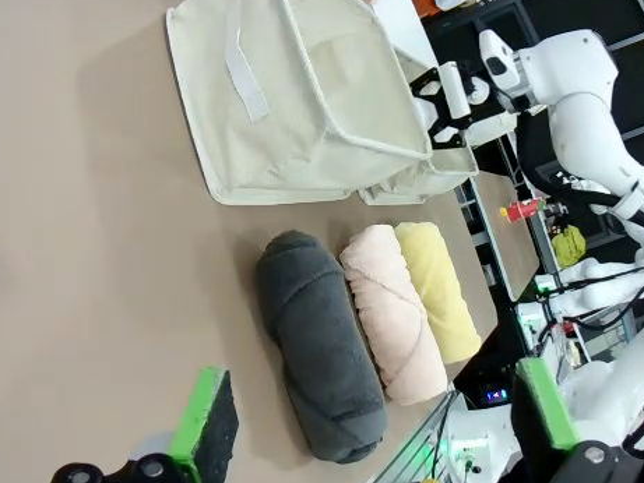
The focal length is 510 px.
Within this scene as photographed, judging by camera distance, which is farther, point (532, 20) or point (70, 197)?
point (532, 20)

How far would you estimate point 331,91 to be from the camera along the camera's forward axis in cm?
67.9

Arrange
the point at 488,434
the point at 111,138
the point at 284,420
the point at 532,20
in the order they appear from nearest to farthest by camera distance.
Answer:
the point at 111,138 → the point at 284,420 → the point at 488,434 → the point at 532,20

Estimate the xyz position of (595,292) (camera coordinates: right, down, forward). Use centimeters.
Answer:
(116.1, 22.2, 193.7)

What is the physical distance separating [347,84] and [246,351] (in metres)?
0.409

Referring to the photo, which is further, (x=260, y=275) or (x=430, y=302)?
(x=430, y=302)

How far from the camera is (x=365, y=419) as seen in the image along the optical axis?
415mm

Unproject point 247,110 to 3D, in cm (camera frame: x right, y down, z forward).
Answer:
(-6.5, -11.3, 42.8)

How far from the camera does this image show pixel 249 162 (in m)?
0.440

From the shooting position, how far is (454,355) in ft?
2.337

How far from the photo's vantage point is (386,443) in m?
0.559

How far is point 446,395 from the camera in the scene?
1.100 meters

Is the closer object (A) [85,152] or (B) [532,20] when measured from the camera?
(A) [85,152]

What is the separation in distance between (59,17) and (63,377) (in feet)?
0.915

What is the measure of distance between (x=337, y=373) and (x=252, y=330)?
3.32 inches

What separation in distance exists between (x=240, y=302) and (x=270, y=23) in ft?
0.803

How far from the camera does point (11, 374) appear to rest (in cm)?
24.7

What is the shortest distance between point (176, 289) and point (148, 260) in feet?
0.106

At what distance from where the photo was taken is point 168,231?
395 millimetres

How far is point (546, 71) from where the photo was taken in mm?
630

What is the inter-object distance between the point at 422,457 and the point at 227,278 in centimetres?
69.0

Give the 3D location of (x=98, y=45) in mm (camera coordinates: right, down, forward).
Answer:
(-192, -164, 381)

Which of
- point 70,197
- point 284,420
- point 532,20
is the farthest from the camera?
point 532,20
